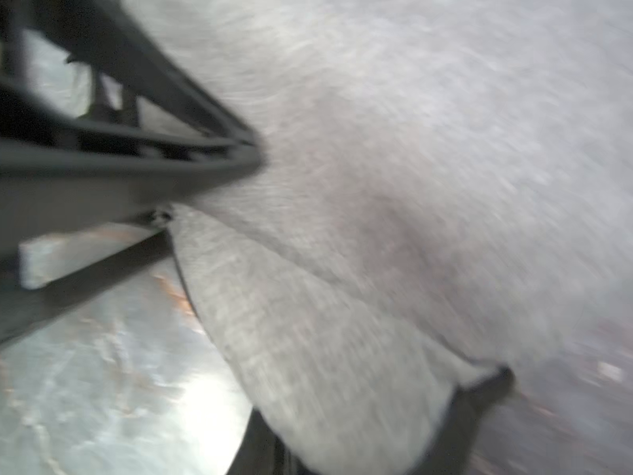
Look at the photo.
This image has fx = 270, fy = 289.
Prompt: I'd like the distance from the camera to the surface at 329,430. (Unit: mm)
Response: 91 millimeters

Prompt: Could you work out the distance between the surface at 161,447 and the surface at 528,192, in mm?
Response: 164 millimeters

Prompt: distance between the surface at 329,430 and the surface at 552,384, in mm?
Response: 79 millimeters

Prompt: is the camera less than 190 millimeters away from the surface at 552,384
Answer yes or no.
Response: Yes

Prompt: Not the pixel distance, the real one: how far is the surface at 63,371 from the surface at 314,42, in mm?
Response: 175 millimeters

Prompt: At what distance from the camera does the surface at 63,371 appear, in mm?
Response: 105 millimeters

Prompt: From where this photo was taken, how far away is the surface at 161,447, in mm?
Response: 95 millimeters

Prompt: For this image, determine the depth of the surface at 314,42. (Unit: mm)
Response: 117 millimeters

